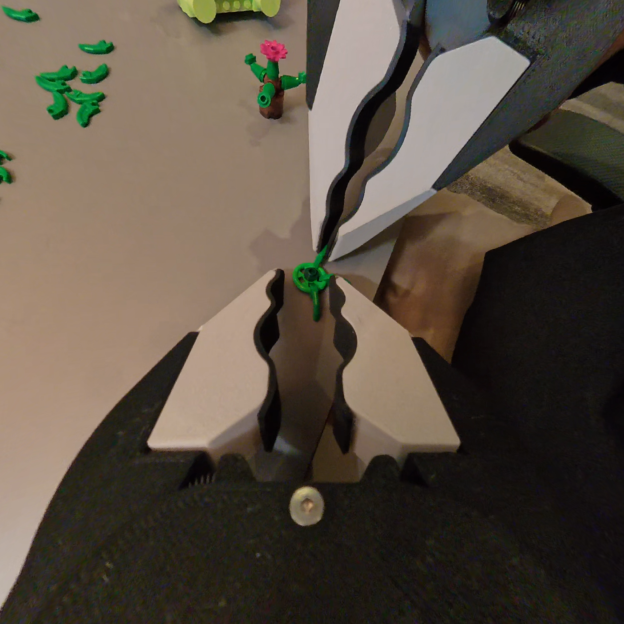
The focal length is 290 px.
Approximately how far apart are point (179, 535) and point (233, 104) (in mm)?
228

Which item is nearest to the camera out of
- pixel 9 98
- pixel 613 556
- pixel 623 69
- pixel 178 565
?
pixel 178 565

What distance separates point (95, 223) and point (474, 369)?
212mm

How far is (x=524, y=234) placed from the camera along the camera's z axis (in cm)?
21.9

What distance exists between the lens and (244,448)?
6.9 cm

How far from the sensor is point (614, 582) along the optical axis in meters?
0.098

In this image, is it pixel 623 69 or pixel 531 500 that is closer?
pixel 531 500

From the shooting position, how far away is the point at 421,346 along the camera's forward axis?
0.299 ft

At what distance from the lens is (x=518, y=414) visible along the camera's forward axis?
13.4 cm

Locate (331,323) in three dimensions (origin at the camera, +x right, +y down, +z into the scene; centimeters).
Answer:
(1.0, 0.6, 15.6)

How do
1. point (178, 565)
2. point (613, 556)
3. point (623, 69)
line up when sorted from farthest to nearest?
point (623, 69) → point (613, 556) → point (178, 565)

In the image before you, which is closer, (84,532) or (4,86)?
(84,532)

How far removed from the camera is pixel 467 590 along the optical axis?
42 mm

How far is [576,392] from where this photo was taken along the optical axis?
0.126m

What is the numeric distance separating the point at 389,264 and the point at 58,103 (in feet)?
0.700

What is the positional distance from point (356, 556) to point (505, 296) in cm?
16.4

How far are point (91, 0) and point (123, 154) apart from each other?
138mm

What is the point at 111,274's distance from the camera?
0.471 ft

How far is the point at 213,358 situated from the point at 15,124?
0.194 m

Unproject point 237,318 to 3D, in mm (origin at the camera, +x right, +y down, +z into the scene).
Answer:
(-26, 2, 102)

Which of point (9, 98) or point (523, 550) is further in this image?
point (9, 98)

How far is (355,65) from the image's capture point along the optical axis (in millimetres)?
101

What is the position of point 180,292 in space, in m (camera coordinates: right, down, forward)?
(-0.066, -0.010, 0.147)
